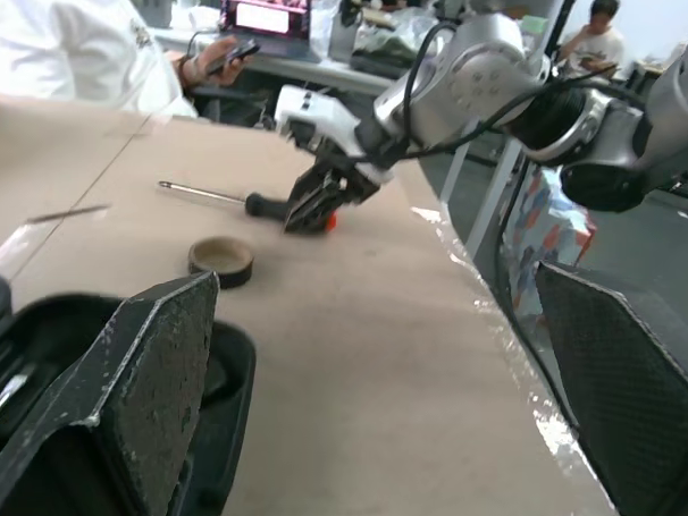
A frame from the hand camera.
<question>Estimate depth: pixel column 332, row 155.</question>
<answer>39.6 cm.</answer>
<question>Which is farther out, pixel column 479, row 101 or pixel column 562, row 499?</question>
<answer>Pixel column 479, row 101.</answer>
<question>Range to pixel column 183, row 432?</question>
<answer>7.9 cm.</answer>
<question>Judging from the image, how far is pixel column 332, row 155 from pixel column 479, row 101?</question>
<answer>13.0 cm.</answer>
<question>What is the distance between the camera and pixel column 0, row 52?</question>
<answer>80.9 cm.</answer>
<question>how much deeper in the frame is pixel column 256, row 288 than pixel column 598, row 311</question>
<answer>27.9 cm.</answer>
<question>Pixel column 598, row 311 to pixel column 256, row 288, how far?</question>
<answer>30.1 cm.</answer>
